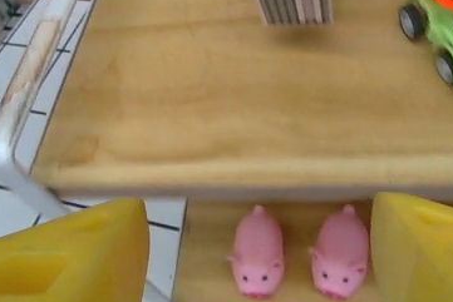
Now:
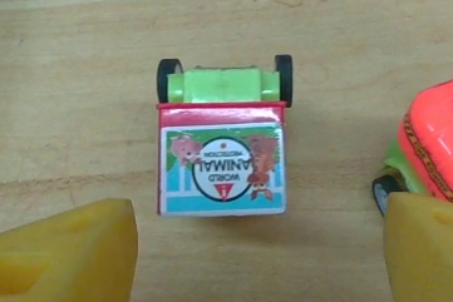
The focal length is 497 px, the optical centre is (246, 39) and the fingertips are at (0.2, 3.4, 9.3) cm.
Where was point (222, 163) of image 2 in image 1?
out of view
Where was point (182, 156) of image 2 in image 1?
out of view
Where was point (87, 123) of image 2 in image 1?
out of view
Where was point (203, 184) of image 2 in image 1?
out of view
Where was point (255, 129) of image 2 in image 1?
out of view
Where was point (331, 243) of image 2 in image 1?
[365, 51]
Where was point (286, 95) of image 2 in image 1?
out of view
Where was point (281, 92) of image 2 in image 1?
out of view
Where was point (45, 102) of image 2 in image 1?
out of view
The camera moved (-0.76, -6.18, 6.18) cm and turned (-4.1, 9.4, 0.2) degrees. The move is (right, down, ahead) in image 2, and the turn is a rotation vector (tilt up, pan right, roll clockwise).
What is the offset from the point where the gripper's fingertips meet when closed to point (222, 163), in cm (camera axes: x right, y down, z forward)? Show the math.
In image 1: out of view, so can't triangulate
Depth: about 10.0 cm
Right of the camera = (x - centre x) * depth / focal length = (222 - 246) * 10.0 / 497 = -0.5 cm
Down from the camera = (y - centre y) * depth / focal length = (163 - 39) * 10.0 / 497 = 2.5 cm
Offset = (right, down, depth) - fingertips = (-0.5, 2.5, 10.0) - (0.2, 3.4, 9.3) = (-0.7, -0.9, 0.7) cm
Between the fingers? maybe
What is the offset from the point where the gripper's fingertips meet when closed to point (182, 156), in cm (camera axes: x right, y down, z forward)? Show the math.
In image 1: out of view, so can't triangulate
Depth: about 10.1 cm
Right of the camera = (x - centre x) * depth / focal length = (182 - 246) * 10.1 / 497 = -1.3 cm
Down from the camera = (y - centre y) * depth / focal length = (156 - 39) * 10.1 / 497 = 2.4 cm
Offset = (right, down, depth) - fingertips = (-1.3, 2.4, 10.1) - (0.2, 3.4, 9.3) = (-1.5, -1.0, 0.8) cm
Between the fingers? maybe
